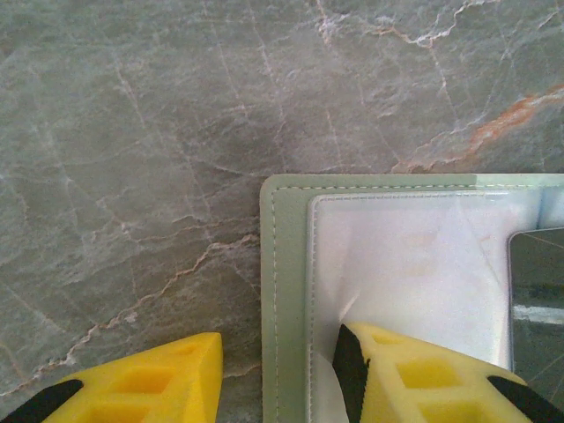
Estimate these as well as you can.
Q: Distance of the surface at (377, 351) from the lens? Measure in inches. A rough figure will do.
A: about 3 in
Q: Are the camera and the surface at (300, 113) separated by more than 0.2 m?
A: no
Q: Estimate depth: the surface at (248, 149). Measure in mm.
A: about 87 mm
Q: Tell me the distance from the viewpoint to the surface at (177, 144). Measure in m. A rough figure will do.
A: about 0.09 m
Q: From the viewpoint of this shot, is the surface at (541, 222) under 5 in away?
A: yes
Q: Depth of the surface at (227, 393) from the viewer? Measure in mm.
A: about 98 mm
